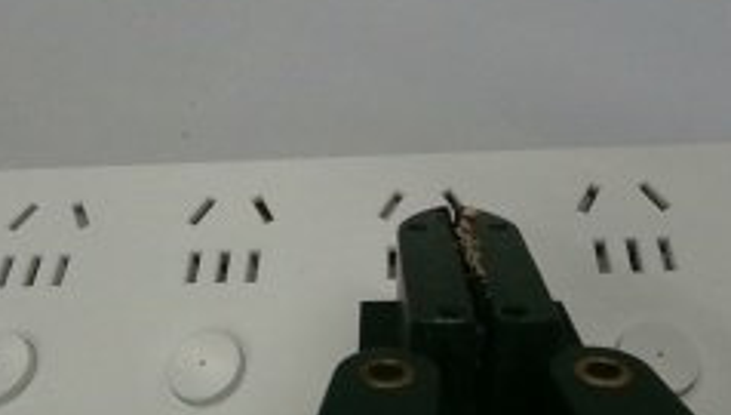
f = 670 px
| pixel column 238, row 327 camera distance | 5 in |
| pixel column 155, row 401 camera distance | 5 in |
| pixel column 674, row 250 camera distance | 5 in |
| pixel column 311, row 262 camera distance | 5 in |
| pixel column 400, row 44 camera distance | 9 in |
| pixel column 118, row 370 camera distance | 5 in |
